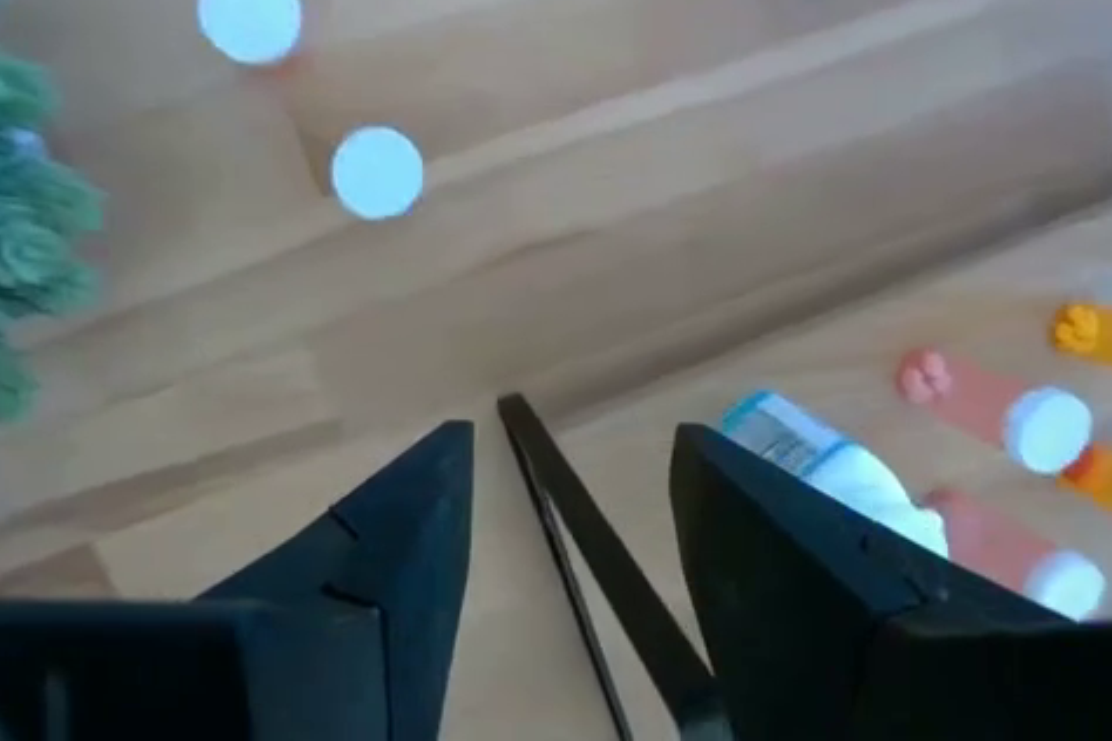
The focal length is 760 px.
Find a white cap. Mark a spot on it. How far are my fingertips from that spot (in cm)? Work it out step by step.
Where the fingertips would meet: pixel (574, 458), depth ≈ 11.0 cm
White cap: pixel (1047, 425), depth ≈ 24.0 cm
Ahead = object depth - fingertip depth = 24.0 - 11.0 = 13.0 cm
Right of the fingertips ≈ 16.4 cm
Down from the fingertips ≈ 1.3 cm
Straight-line distance = √(ahead² + right² + down²) = √(13.0² + 16.4² + 1.3²) = 21.0 cm
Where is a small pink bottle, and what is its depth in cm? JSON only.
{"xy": [1000, 549], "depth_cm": 29.1}
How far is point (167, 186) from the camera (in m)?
0.27
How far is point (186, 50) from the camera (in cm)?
25.6
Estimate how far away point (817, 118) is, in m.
0.31
